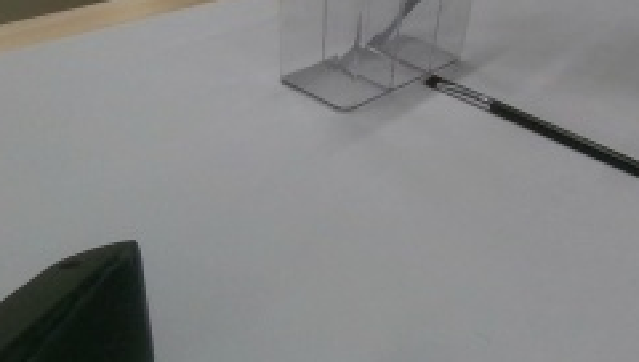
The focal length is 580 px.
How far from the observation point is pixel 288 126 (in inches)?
12.92

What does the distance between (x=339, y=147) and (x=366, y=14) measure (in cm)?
7.3

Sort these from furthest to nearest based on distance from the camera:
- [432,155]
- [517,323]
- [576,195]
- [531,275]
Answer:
[432,155], [576,195], [531,275], [517,323]

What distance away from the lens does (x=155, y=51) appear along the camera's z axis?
396 mm

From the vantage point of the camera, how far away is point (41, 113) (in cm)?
32.5

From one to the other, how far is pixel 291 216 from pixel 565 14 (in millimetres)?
374

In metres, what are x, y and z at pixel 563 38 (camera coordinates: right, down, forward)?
(0.197, -0.115, 0.460)

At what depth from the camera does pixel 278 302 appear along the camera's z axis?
0.220 meters

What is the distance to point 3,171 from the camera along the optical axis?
0.922ft

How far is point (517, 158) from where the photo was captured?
312 mm

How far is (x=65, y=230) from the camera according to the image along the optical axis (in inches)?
9.82

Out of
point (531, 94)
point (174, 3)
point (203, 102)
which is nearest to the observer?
point (203, 102)

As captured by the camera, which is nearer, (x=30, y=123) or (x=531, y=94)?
(x=30, y=123)

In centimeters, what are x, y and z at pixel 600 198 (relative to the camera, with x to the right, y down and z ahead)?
(14.4, 0.9, 28.5)

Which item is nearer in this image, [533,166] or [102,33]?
[533,166]

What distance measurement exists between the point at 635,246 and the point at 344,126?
6.42 inches

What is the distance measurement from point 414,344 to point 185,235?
0.353ft

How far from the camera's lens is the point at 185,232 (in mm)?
251

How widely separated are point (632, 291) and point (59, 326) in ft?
0.764

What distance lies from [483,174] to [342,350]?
0.139 metres

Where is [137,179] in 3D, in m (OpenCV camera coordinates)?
(-0.085, 0.000, 0.280)

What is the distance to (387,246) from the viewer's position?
9.77 inches

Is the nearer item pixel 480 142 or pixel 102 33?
pixel 480 142
